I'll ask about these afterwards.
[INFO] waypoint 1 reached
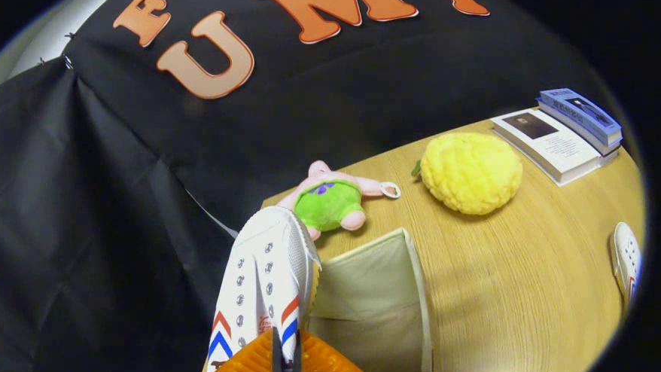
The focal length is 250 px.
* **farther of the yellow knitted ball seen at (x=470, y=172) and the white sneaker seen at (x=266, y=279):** the yellow knitted ball
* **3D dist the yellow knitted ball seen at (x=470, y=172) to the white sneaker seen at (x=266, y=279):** 31.7 cm
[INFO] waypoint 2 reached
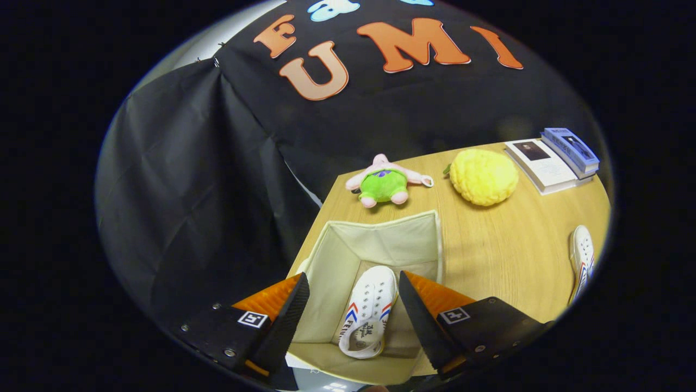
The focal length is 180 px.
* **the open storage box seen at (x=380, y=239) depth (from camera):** 29.3 cm
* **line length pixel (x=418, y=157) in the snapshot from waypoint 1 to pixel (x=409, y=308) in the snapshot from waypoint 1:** 42.2 cm
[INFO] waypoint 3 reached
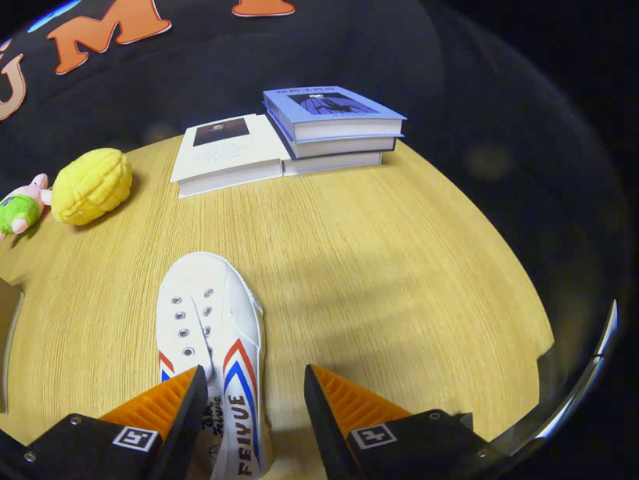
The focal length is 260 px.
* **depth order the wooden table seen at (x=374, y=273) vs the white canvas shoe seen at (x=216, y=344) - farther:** the wooden table
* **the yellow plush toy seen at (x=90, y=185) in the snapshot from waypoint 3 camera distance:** 25.9 cm
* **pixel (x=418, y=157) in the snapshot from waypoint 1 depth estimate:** 57.8 cm
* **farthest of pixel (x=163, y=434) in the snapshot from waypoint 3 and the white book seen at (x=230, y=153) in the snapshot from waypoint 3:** the white book seen at (x=230, y=153) in the snapshot from waypoint 3
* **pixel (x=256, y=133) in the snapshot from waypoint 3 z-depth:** 41.9 cm
